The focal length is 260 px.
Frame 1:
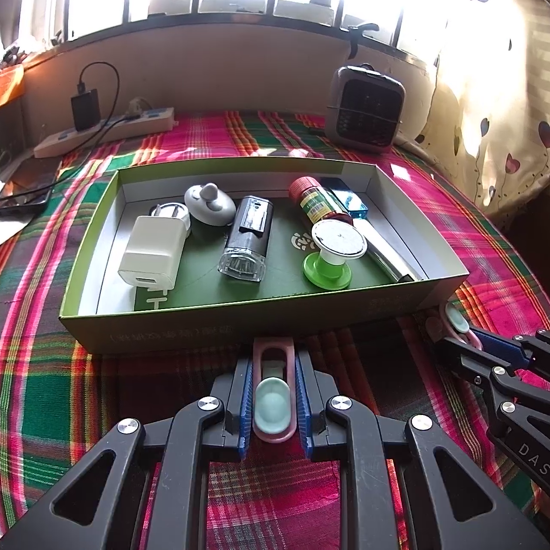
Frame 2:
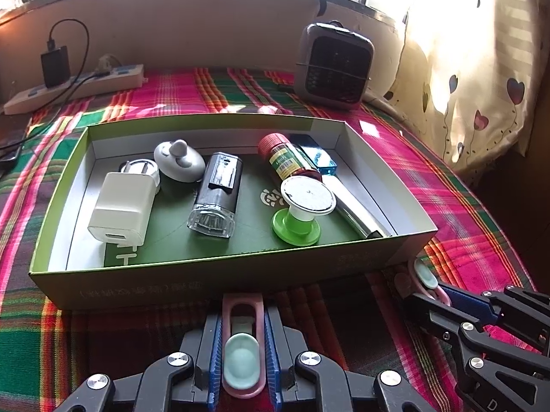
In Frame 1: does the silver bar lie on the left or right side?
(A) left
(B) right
(B) right
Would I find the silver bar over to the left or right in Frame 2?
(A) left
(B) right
(B) right
